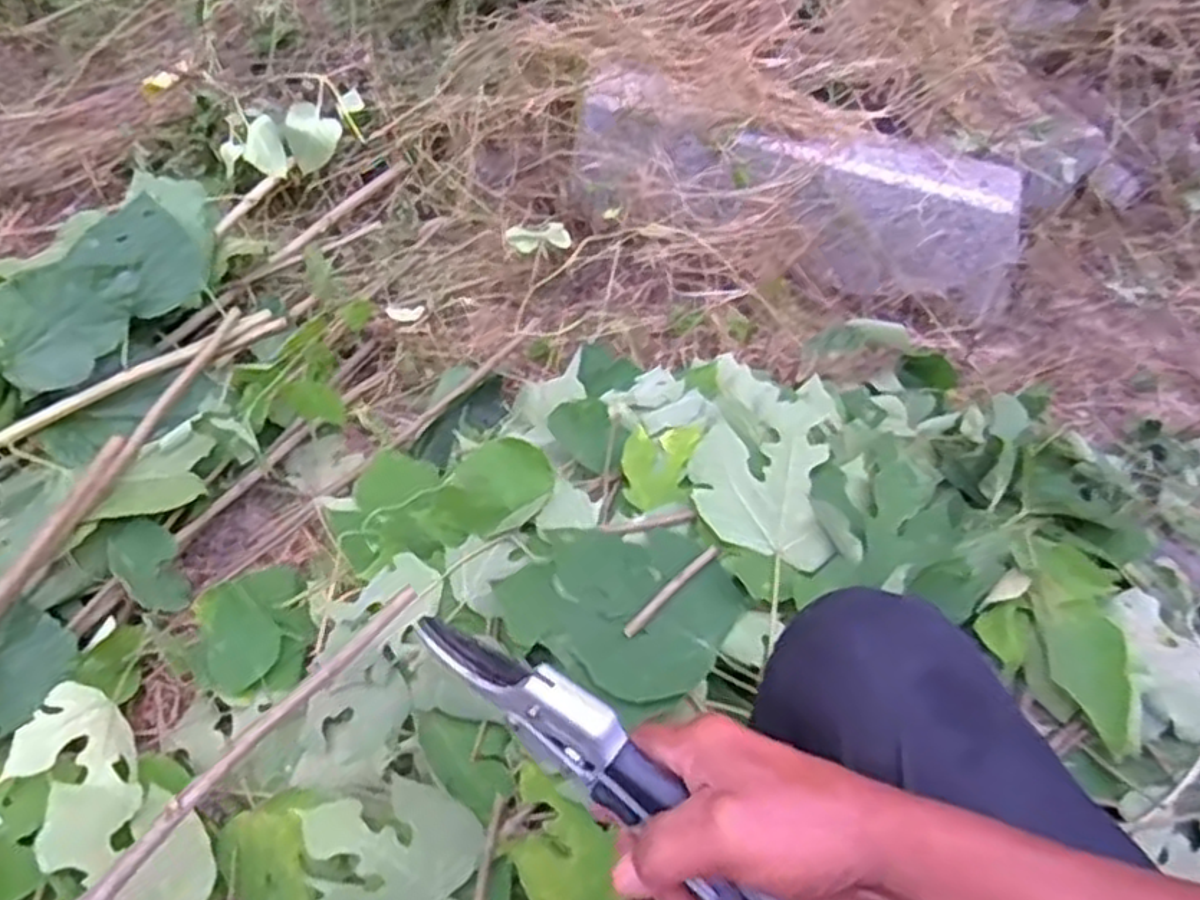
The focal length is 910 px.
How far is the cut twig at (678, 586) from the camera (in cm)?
75.6
